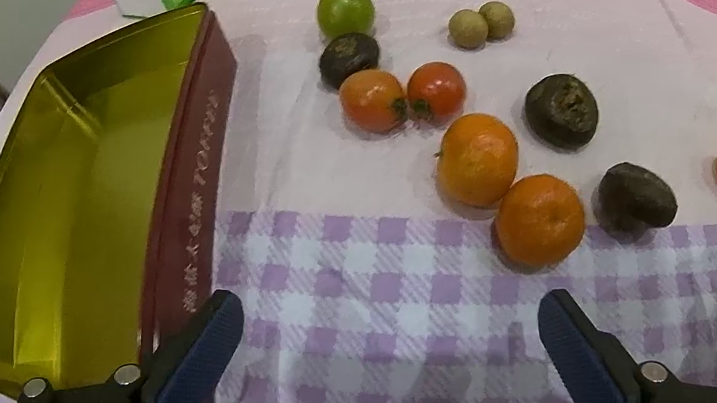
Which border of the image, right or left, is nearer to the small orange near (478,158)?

Right

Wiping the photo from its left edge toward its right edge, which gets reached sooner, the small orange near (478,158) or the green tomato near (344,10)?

The green tomato

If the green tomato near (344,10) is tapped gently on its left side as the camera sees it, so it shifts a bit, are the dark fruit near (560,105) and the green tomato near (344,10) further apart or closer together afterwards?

Closer together

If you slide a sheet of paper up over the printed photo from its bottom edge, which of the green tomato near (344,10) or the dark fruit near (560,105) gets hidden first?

The dark fruit

